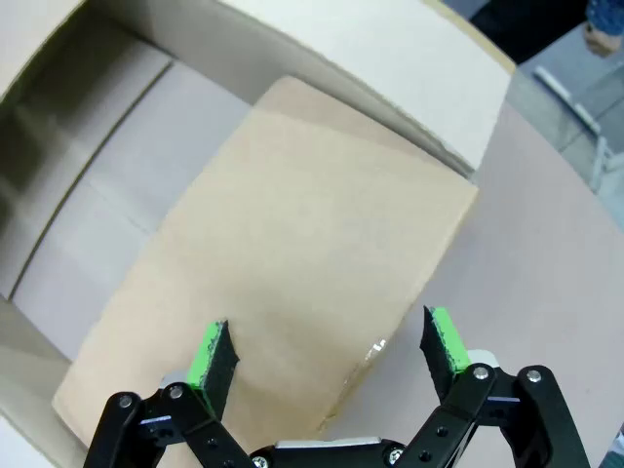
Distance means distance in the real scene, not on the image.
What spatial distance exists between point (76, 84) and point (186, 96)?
0.109 metres

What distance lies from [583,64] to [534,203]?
1.728 meters

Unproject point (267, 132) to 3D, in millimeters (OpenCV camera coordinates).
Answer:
(-23, -56, 171)

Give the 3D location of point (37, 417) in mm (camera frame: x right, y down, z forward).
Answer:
(-158, 99, 141)

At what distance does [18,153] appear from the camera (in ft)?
0.741

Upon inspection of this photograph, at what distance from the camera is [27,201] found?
0.737 ft

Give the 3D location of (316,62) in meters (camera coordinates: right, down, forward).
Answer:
(0.002, -0.091, 0.163)

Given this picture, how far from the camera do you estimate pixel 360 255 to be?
0.509 ft

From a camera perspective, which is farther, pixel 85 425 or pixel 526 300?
pixel 526 300

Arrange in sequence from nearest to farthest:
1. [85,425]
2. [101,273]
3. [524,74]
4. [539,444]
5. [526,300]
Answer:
[539,444], [85,425], [101,273], [526,300], [524,74]

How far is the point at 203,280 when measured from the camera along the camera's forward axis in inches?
6.04

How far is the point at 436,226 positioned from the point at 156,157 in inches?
7.98

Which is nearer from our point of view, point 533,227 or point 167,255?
point 167,255

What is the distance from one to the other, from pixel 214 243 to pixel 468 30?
0.695 ft

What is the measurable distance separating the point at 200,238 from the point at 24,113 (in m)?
0.249

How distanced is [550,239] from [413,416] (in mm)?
205

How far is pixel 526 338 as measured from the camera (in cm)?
27.1

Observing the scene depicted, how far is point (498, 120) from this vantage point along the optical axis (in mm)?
289

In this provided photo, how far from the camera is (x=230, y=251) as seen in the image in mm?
156

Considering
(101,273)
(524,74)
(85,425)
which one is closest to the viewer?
(85,425)

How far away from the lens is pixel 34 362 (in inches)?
7.25

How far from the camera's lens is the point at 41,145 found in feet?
0.753

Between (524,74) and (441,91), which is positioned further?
(524,74)
